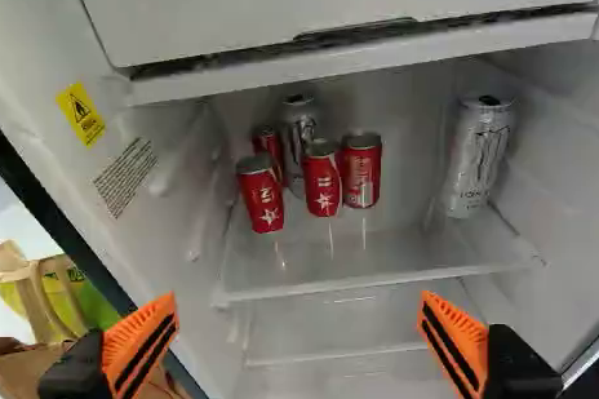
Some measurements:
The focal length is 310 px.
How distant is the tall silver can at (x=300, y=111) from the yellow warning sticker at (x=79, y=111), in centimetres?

28.6

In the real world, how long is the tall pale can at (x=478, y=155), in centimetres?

15.4

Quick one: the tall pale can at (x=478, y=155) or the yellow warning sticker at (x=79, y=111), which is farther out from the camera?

tall pale can

